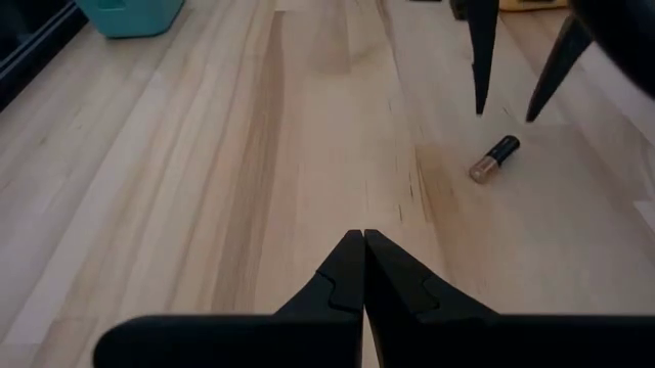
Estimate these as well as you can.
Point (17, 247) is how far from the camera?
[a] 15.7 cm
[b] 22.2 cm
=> b
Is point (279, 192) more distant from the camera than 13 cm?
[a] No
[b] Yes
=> b
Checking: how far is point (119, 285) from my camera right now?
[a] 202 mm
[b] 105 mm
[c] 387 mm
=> a
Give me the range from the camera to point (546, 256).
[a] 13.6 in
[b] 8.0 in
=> b
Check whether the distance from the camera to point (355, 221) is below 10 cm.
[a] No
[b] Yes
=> a
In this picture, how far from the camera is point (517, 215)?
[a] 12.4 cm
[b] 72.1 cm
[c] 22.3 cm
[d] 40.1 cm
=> c
